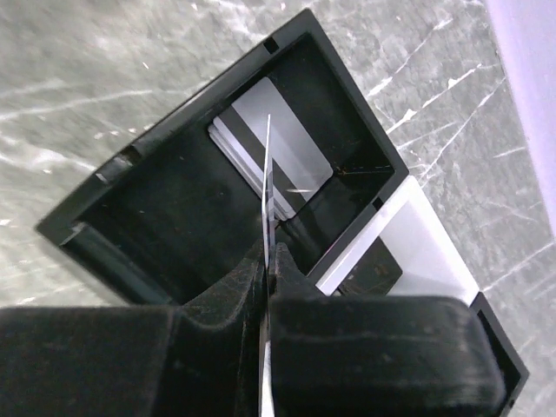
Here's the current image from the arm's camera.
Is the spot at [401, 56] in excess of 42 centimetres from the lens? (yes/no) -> no
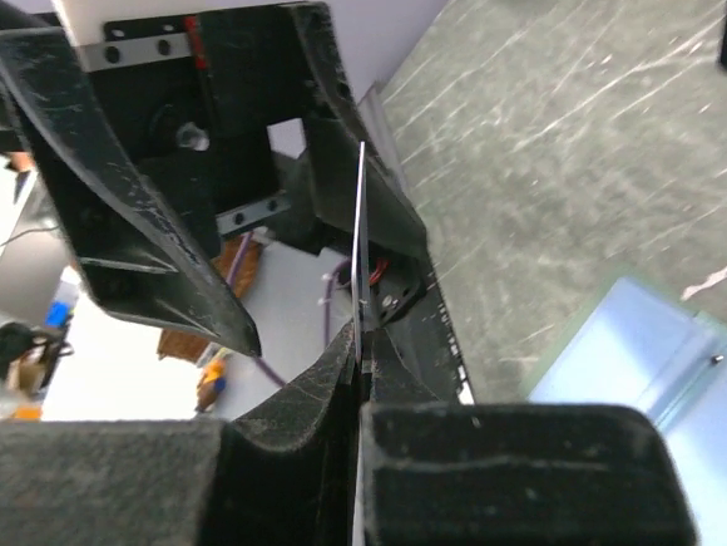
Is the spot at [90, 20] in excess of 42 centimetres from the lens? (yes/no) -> no
